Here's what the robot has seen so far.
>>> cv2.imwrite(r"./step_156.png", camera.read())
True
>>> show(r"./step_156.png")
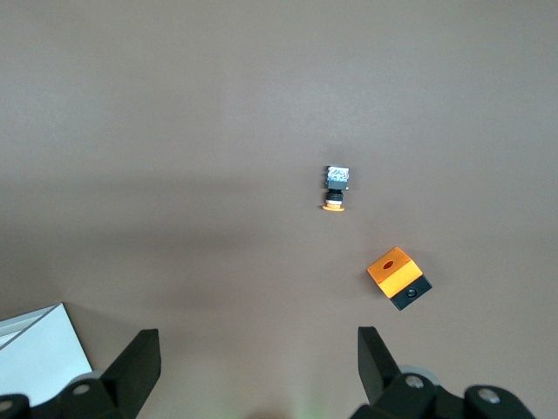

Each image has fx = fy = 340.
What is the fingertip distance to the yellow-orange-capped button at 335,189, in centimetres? 44.2 cm
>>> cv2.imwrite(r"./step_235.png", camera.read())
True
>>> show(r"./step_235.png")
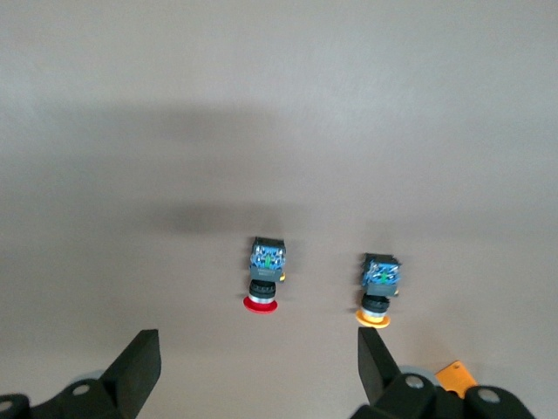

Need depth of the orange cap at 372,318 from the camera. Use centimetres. 37.3 cm
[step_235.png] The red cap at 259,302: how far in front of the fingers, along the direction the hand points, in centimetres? 19.2 cm
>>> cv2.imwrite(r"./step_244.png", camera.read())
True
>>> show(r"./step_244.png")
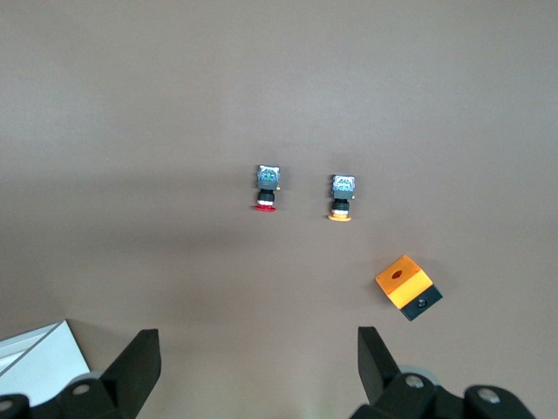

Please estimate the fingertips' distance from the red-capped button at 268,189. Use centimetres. 40.9 cm
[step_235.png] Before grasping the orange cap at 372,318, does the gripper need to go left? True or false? False
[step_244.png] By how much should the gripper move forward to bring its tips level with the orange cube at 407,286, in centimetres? 37.6 cm
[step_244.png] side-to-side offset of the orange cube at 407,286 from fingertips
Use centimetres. 22.2 cm right
